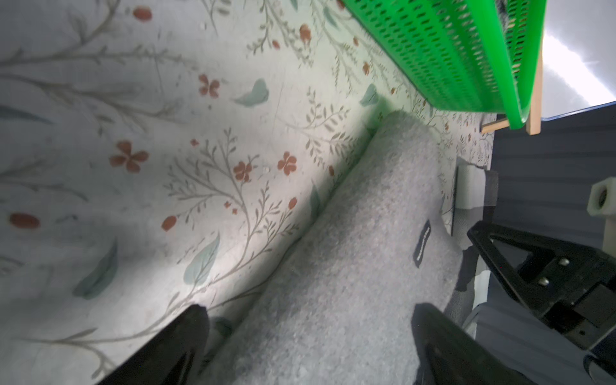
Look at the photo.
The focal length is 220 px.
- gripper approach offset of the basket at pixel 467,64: 160 mm
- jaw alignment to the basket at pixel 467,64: right: 145 mm and up: 96 mm
